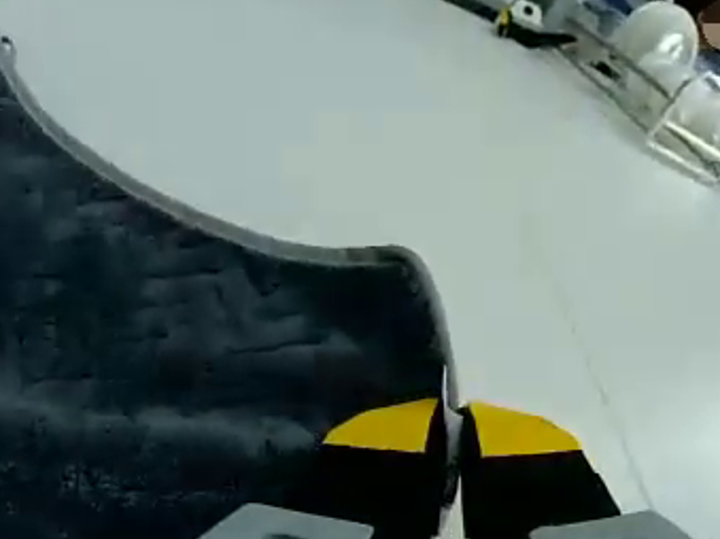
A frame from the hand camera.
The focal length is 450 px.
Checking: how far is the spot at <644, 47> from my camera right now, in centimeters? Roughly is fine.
Looks like 64 centimeters.
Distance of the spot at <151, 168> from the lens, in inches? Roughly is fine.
Somewhere near 8 inches.
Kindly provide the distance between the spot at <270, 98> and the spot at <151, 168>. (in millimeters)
Roughly 116 millimeters in a straight line.
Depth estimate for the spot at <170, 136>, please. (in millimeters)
It's about 219 millimeters away.
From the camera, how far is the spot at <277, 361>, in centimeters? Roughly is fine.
15 centimeters, roughly.
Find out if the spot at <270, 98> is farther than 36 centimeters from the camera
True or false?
False
